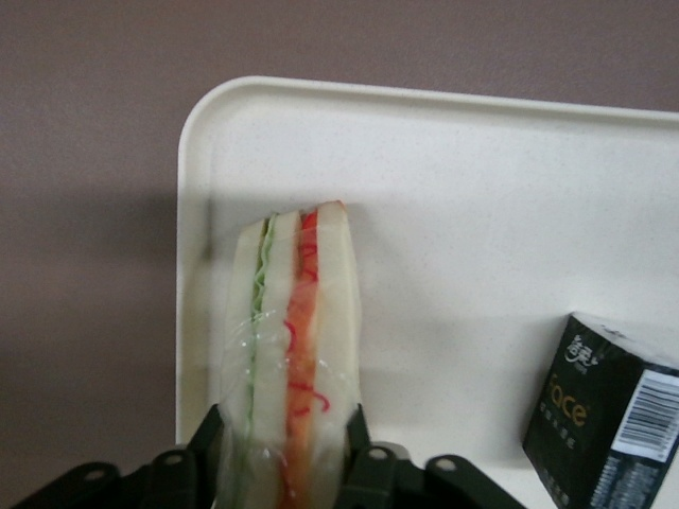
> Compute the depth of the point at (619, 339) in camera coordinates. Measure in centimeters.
About 16.2 centimeters from the camera.
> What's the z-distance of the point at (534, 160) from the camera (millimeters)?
About 182 millimeters.
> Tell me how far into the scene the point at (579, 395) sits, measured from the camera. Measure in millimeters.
I'd say 165 millimeters.
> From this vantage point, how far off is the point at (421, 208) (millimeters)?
Somewhere near 187 millimeters.
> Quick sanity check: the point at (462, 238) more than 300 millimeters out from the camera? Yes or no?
No
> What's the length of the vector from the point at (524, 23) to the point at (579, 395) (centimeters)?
~15.6 centimeters
